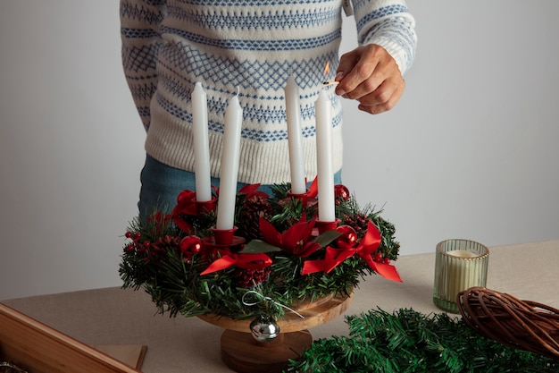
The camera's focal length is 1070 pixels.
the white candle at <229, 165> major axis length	0.18 m
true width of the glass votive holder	0.09 m
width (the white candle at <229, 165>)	0.02 m
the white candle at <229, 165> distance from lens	1.49 m
